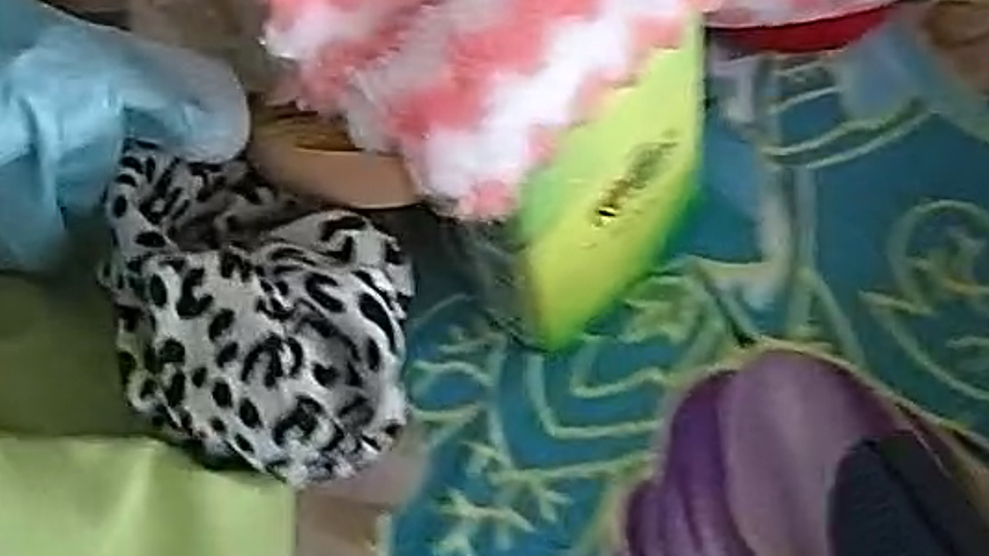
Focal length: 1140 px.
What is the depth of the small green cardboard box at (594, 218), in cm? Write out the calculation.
Actual span ~ 5.2 cm
Edge pixels: (501, 311), (705, 108)
Apparent span = sqrt((705 - 501)**2 + (311 - 108)**2) = 288 px
Distance from the camera = focal length * actual span / apparent span = 1140 * 5.2 / 288 = 20.6 cm
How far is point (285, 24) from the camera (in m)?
0.168
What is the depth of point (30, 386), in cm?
21.4
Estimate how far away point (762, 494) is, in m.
0.181
